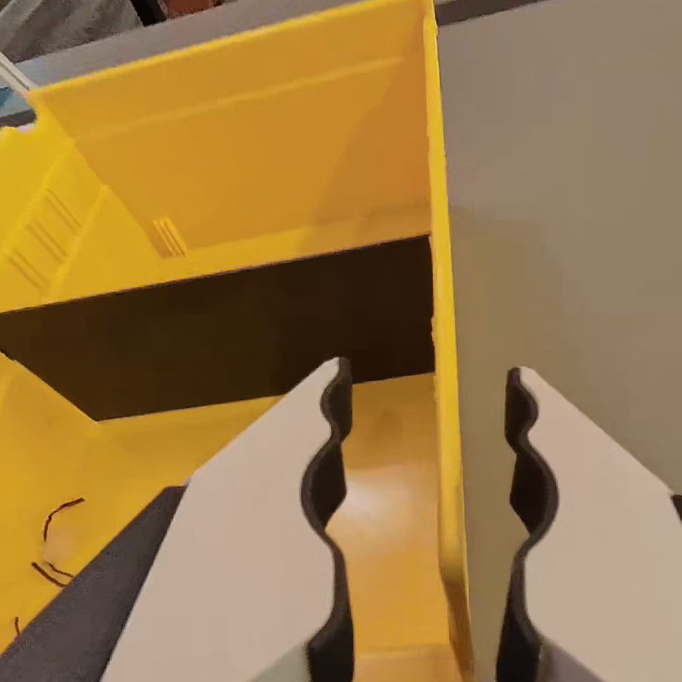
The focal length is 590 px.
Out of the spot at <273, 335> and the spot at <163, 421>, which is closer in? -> the spot at <273, 335>
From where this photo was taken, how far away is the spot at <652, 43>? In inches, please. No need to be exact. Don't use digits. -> sixteen inches
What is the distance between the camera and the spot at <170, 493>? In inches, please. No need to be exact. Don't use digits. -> four inches
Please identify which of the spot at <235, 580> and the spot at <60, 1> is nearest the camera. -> the spot at <235, 580>
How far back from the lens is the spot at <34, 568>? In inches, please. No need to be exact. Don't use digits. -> ten inches
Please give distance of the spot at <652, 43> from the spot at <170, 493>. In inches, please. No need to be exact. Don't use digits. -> eighteen inches
